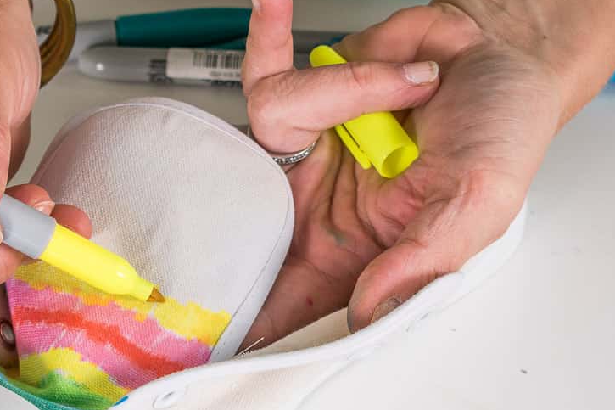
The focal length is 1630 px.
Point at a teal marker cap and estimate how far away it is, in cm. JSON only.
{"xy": [183, 27], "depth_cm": 63.1}
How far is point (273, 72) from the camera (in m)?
0.54
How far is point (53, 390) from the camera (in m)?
0.49
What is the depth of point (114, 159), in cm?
51.8
